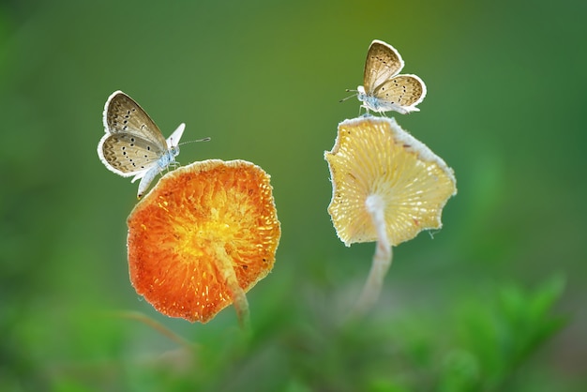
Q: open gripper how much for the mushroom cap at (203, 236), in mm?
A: 22 mm
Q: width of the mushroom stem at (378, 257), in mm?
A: 2 mm
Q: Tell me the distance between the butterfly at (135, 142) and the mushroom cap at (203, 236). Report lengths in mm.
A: 18 mm
